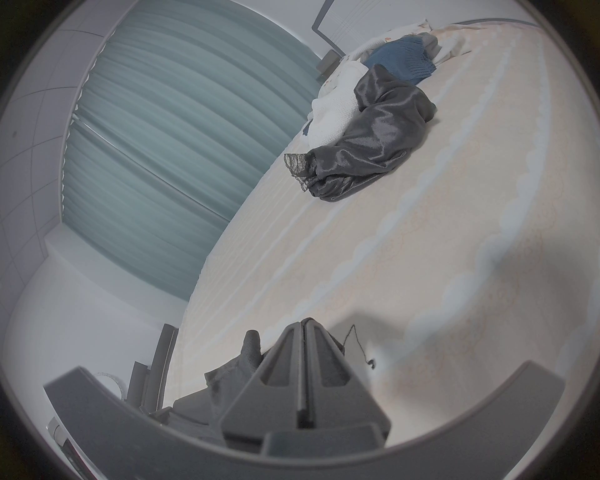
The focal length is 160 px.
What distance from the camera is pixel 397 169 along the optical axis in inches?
5.78

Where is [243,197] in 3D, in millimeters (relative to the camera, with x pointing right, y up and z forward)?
(-540, 414, 1481)

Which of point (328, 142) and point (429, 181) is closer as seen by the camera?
point (429, 181)

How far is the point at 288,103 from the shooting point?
1.100 m

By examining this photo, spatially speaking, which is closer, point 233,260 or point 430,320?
point 430,320

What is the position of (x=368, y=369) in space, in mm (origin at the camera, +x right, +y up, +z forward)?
(44, -82, 82)

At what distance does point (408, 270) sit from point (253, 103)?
5.087 ft

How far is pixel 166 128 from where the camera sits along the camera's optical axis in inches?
38.35

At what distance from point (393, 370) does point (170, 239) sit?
2.110 metres

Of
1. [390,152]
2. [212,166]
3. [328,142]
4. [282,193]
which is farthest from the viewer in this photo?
[212,166]

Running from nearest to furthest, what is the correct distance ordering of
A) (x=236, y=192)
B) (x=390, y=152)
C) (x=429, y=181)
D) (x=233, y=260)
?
(x=429, y=181)
(x=390, y=152)
(x=233, y=260)
(x=236, y=192)

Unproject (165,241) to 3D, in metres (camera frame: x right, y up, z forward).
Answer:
(-1.542, -0.013, 1.534)

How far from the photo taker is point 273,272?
24.1 cm

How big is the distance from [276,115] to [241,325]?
1489 mm

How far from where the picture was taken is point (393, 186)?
0.465 feet

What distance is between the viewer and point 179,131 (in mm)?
1024

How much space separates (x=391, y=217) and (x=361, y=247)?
1.45 inches

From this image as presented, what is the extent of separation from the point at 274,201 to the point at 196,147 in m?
1.282

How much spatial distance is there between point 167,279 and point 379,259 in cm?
259.3

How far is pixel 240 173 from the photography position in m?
1.353

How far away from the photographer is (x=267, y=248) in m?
0.308

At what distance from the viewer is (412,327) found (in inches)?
3.03

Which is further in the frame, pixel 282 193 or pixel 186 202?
pixel 186 202
